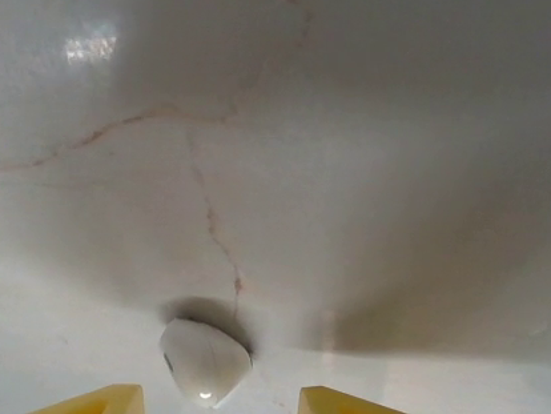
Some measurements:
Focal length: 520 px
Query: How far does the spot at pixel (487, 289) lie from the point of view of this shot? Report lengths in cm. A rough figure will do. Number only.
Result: 8
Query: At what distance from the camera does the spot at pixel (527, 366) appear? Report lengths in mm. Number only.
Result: 90
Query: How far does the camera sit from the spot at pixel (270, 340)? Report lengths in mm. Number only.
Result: 98
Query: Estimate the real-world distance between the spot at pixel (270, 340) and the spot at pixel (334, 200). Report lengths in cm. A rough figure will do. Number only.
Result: 4
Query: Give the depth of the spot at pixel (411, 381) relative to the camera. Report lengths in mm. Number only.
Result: 101
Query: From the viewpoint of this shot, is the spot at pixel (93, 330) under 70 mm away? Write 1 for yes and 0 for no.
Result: 0
